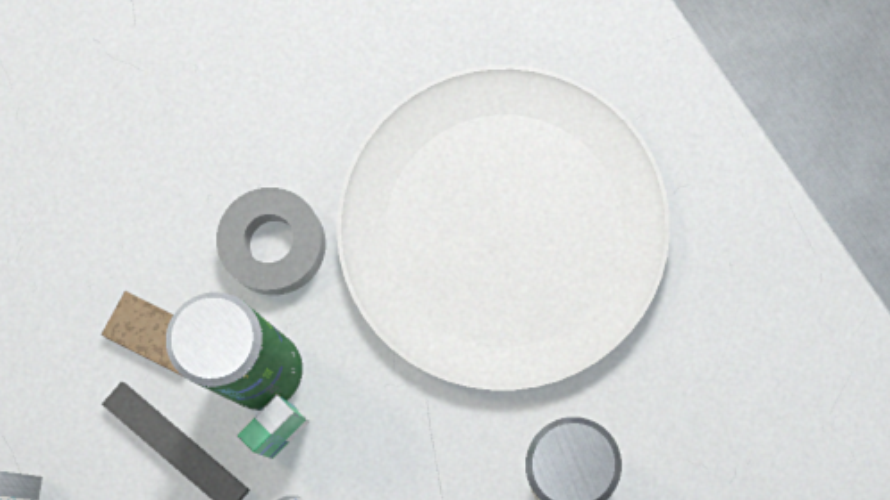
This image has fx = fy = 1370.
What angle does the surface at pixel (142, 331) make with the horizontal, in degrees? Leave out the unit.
0
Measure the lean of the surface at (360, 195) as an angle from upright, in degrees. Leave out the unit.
63
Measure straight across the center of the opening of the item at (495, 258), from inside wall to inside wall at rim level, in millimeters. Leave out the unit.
209
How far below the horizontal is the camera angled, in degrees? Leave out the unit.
76
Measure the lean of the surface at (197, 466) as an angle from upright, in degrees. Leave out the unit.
90
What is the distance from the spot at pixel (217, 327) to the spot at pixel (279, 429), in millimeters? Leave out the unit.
98
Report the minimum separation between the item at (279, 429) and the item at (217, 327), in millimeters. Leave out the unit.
5
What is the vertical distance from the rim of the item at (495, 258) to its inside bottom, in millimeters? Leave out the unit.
13
